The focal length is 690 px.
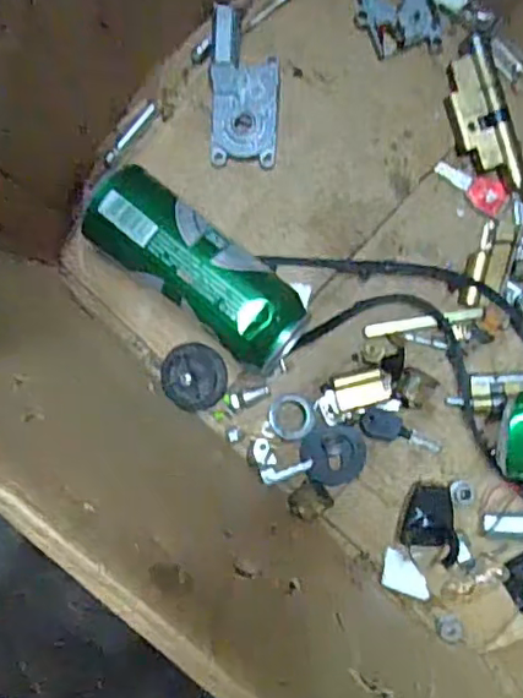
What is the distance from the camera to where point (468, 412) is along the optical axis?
52.6cm

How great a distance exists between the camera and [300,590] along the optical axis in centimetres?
37.4

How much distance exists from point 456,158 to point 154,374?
28.7cm

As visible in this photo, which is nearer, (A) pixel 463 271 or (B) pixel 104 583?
(B) pixel 104 583

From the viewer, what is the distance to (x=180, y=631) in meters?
0.222

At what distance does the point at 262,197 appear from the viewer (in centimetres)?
53.2

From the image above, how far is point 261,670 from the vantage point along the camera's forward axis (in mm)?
241

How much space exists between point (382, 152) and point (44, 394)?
322 mm

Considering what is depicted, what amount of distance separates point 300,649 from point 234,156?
362 mm

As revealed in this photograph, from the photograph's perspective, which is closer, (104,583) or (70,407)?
(104,583)

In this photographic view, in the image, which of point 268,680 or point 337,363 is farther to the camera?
point 337,363

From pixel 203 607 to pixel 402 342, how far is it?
33.6cm

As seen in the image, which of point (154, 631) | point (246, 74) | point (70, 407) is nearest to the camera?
point (154, 631)

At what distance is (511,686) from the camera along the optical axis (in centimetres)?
46.2

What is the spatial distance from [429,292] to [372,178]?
0.318 ft

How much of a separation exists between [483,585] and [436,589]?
0.037 meters

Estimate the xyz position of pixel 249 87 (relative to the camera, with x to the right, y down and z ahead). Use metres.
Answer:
(-0.008, -0.189, 0.522)

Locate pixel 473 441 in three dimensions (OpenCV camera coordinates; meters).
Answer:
(0.166, 0.072, 0.530)

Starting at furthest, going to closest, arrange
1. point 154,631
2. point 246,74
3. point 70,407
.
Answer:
point 246,74
point 70,407
point 154,631

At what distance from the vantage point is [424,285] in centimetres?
54.2

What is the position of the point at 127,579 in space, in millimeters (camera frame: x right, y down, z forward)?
(-44, 77, 228)

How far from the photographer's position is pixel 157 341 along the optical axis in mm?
545

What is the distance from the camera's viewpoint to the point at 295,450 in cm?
54.3
